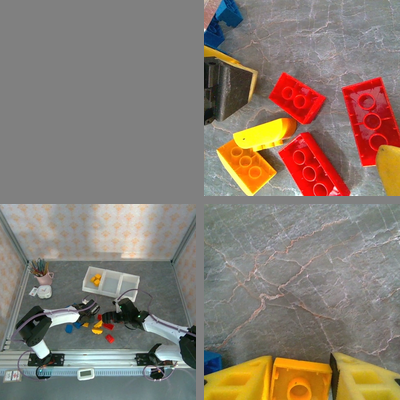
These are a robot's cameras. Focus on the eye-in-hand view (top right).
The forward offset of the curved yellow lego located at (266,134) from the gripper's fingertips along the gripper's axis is 61mm.
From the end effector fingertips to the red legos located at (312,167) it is 68mm.
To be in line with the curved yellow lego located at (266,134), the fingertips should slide 23mm left.
